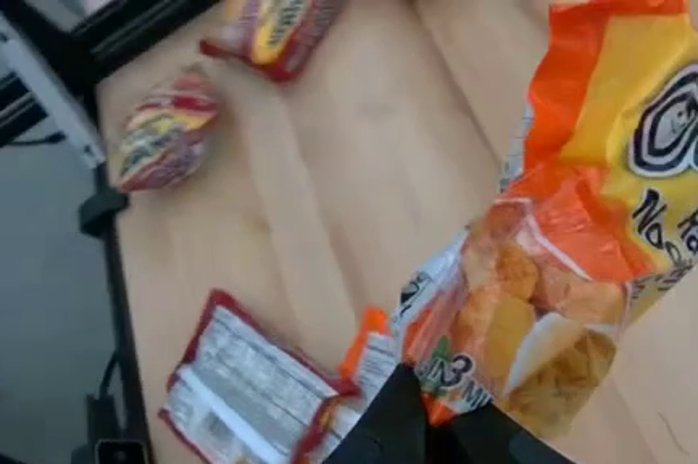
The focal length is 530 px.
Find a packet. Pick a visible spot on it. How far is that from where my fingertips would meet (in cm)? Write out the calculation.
Where the fingertips would meet: pixel (426, 381), depth ≈ 10.9 cm
Packet: pixel (163, 145), depth ≈ 44.0 cm
Ahead = object depth - fingertip depth = 44.0 - 10.9 = 33.1 cm
Right of the fingertips ≈ -19.0 cm
Down from the fingertips ≈ -14.3 cm
Straight-line distance = sqrt(ahead^2 + right^2 + down^2) = sqrt(33.1^2 + (-19.0)^2 + (-14.3)^2) = 40.8 cm
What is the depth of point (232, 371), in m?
0.362
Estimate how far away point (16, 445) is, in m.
1.604
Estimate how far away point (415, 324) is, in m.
0.104
